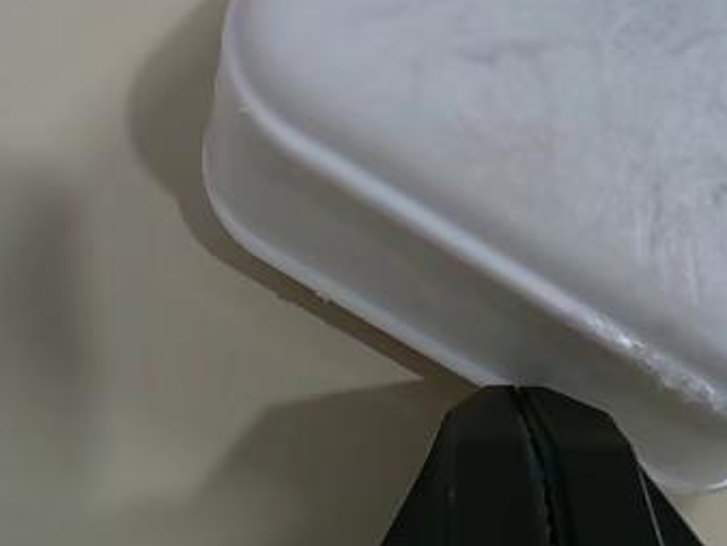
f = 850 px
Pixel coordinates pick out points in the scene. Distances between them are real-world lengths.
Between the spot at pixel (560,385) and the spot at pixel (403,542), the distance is 0.03 metres.
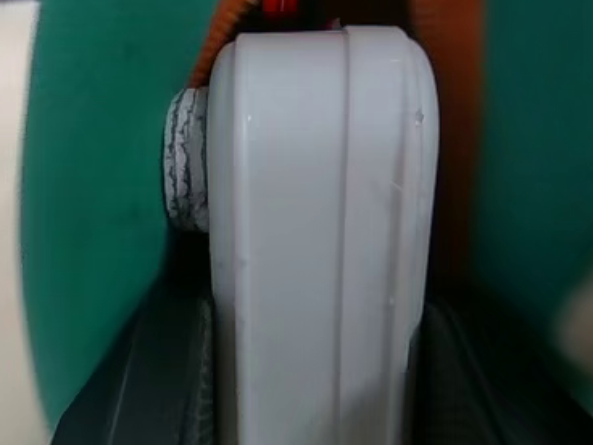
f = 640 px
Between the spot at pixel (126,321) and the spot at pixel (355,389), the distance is 0.03 metres.
